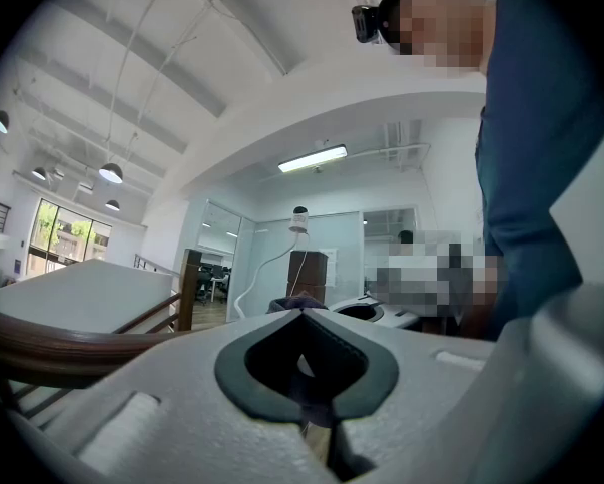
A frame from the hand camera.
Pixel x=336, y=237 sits 2.692 metres from the camera.
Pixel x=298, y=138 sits 1.032 metres from the camera.
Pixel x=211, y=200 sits 2.659 metres from the camera.
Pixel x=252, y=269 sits 3.451 metres from the camera.
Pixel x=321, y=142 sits 2.510 metres from the camera.
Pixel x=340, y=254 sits 2.592 metres from the camera.
